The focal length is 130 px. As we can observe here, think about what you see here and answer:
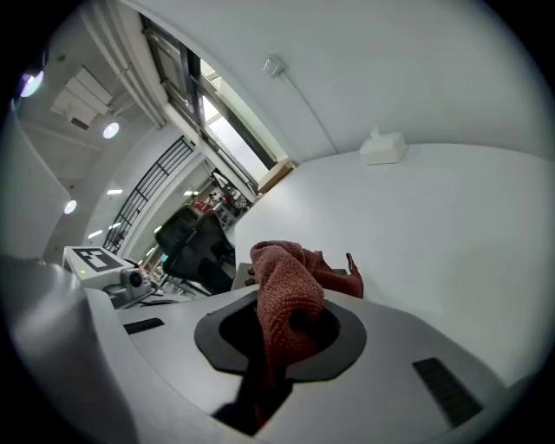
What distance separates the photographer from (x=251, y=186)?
148.00 inches

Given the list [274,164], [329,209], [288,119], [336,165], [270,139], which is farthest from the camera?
[274,164]

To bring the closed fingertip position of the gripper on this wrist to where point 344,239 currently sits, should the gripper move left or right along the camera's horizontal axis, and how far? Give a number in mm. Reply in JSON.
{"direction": "right", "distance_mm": 118}

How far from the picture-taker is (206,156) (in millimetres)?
3328

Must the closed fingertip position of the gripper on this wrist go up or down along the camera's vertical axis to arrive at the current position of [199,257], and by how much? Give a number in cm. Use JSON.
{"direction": "down", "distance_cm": 19.6}

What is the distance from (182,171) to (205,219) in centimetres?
432.1

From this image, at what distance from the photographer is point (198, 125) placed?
2.37 m

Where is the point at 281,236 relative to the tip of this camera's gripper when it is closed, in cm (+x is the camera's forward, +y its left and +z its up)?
(24.9, -0.8, 0.9)

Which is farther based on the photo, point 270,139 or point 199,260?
point 270,139

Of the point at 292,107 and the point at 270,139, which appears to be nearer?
the point at 292,107

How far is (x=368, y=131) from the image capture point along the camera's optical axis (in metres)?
0.37

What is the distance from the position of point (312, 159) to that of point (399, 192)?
0.62 m

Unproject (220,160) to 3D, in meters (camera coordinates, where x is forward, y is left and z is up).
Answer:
(3.481, 1.785, 1.756)

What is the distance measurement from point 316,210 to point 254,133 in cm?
167.9

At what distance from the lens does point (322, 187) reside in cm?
40.0

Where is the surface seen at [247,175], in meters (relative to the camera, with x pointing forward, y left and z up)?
(3.049, 0.817, 1.089)

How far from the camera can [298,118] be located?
1.819ft

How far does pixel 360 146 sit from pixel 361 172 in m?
0.24

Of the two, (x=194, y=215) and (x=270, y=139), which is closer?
(x=194, y=215)

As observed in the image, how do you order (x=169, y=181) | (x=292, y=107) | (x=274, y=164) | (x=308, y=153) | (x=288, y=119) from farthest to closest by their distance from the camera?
(x=169, y=181)
(x=274, y=164)
(x=308, y=153)
(x=288, y=119)
(x=292, y=107)

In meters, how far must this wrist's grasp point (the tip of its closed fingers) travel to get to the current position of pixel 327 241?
0.16

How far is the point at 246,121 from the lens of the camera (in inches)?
56.37

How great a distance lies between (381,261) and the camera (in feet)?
0.48

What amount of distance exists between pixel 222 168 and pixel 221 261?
342.2cm

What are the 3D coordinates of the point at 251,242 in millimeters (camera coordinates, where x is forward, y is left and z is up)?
(448, 102, -78)

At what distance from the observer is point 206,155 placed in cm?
331.8

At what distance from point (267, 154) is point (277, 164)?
34.94 inches
